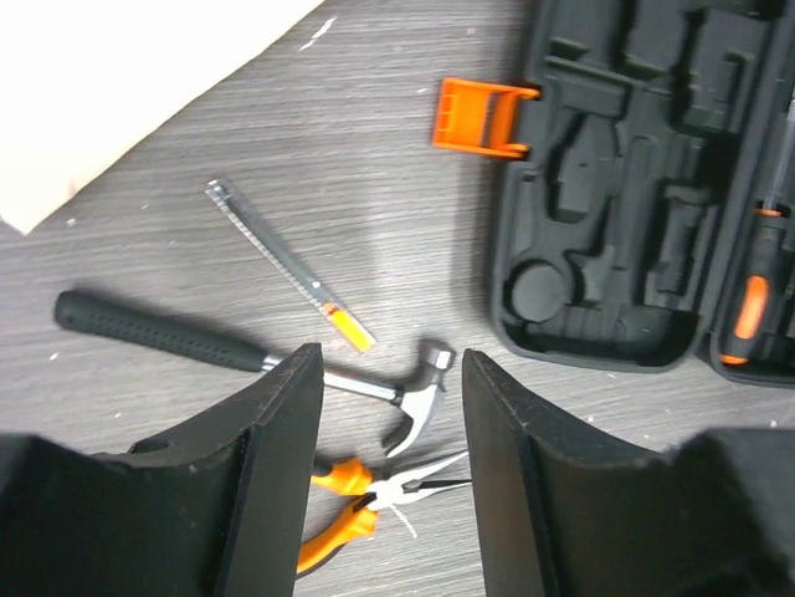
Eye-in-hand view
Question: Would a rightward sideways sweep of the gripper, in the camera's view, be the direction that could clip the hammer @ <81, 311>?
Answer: no

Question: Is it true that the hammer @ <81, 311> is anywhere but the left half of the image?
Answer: no

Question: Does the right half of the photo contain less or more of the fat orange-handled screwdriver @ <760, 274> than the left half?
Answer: more

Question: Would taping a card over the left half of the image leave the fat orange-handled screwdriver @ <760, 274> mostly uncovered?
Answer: yes

